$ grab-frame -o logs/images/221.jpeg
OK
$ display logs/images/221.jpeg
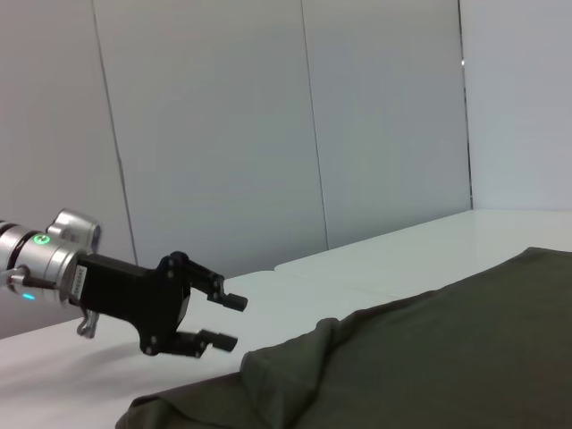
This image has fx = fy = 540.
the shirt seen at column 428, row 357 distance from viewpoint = 50 cm
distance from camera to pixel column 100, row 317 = 80 cm
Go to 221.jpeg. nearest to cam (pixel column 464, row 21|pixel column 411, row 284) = pixel column 411, row 284
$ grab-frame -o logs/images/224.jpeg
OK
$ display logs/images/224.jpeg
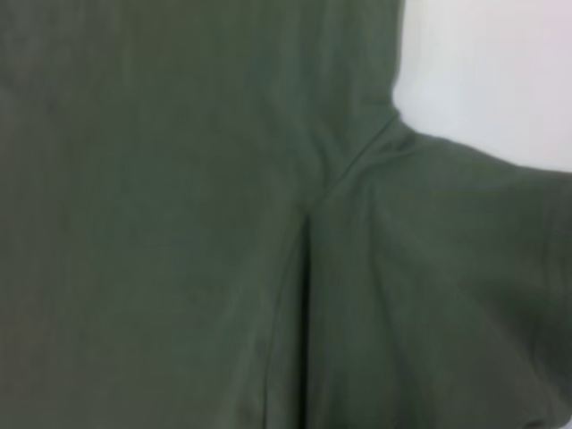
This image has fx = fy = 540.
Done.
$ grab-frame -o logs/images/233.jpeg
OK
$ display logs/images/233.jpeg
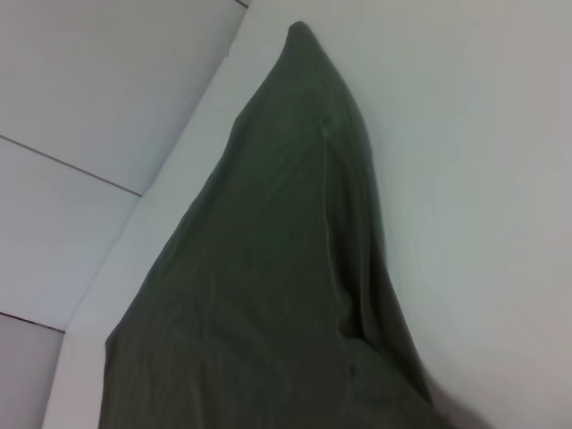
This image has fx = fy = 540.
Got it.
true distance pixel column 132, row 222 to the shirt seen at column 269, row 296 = 68 cm
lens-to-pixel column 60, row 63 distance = 87 cm
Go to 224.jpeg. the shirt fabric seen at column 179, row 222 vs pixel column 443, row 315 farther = the shirt fabric seen at column 179, row 222
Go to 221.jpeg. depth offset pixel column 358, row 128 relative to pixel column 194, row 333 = 66 cm
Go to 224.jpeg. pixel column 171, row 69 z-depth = 29 cm
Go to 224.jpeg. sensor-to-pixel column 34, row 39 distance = 32 cm
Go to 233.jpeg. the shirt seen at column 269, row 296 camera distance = 42 cm
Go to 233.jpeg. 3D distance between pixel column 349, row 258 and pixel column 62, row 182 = 81 cm
